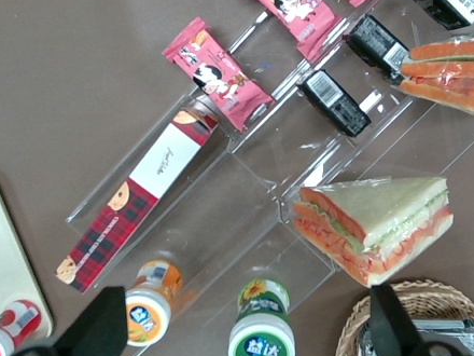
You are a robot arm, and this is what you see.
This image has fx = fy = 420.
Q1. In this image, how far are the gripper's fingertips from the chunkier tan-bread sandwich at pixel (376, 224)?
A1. 16.6 cm

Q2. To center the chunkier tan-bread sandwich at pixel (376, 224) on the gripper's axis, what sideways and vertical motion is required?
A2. right 8.0 cm, down 2.2 cm

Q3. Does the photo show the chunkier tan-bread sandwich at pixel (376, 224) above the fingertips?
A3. yes

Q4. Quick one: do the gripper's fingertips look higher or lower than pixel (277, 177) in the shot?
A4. lower

